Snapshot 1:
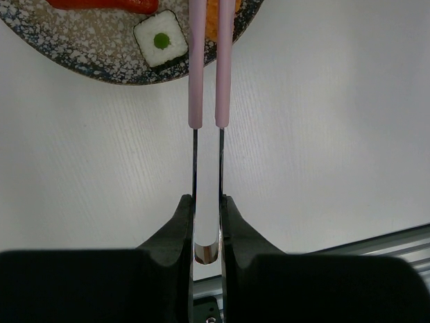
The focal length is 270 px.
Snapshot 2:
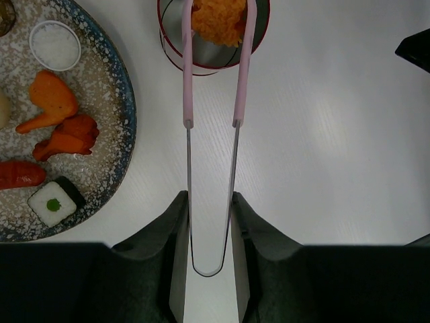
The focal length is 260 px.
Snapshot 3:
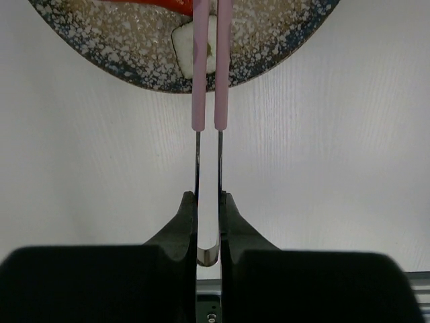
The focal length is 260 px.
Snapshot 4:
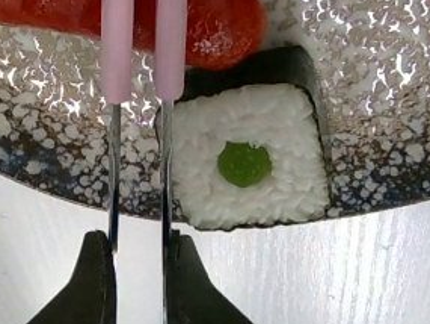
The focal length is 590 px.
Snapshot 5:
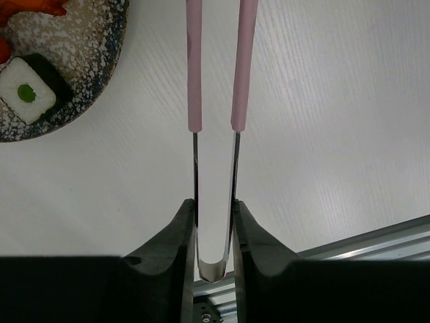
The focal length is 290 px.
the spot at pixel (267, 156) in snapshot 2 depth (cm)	33.5
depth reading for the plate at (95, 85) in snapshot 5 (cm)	23.1
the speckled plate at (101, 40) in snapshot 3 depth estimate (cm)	21.8
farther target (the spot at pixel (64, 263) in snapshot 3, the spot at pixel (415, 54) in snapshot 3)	spot at pixel (415, 54) in snapshot 3
